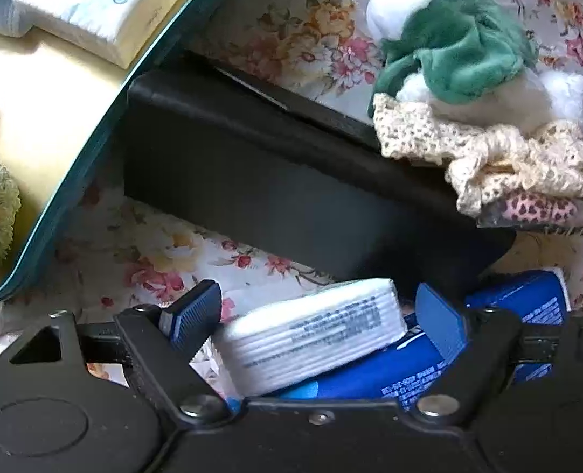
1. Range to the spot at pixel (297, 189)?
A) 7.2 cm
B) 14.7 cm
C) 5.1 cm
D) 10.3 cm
B
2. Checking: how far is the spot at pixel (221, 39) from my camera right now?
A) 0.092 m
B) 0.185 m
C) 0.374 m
B
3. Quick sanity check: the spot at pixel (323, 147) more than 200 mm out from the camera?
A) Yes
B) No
B
